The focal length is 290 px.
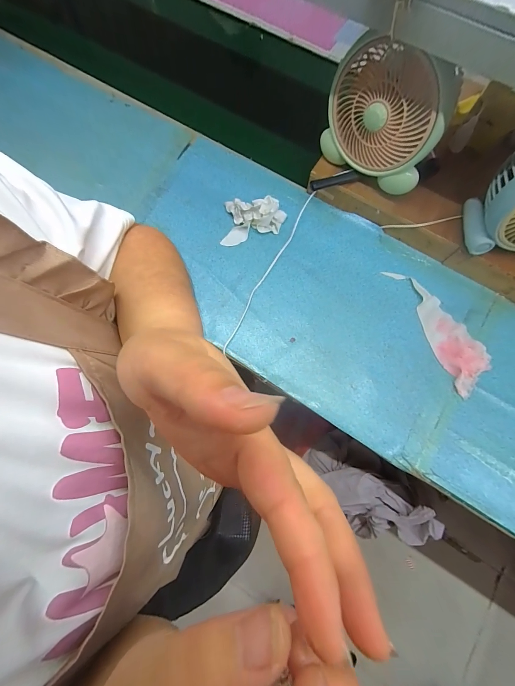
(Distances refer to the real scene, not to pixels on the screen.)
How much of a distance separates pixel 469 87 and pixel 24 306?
94.6 cm

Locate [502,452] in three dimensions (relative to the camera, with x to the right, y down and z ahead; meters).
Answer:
(0.464, 0.209, 0.543)

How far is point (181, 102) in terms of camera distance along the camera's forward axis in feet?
2.788

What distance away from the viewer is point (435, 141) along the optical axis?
47.1cm

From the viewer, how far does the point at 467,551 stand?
115.5 cm

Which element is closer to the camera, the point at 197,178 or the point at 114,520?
the point at 114,520

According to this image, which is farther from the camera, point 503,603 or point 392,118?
point 503,603

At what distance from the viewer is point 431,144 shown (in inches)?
18.78

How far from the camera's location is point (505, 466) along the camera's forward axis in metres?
0.536

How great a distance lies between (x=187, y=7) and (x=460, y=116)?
0.933 metres

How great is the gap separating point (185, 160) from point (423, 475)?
0.884 meters

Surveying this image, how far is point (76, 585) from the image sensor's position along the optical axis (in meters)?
0.157

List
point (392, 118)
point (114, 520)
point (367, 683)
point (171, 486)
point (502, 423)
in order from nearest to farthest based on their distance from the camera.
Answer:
point (114, 520) < point (171, 486) < point (392, 118) < point (502, 423) < point (367, 683)

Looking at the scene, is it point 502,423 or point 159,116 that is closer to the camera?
point 502,423

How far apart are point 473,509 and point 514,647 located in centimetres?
118.3

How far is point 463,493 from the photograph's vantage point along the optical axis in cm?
52.7

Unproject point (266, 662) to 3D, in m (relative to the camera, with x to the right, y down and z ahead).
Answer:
(0.002, 0.087, 0.078)

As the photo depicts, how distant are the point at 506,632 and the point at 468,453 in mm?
1196

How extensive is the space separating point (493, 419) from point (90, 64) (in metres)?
1.542

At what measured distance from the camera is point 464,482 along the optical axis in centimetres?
53.1

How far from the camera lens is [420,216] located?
582mm

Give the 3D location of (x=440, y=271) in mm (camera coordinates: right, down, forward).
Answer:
(404, -157, 631)

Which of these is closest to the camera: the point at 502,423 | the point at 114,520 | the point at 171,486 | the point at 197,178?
the point at 114,520
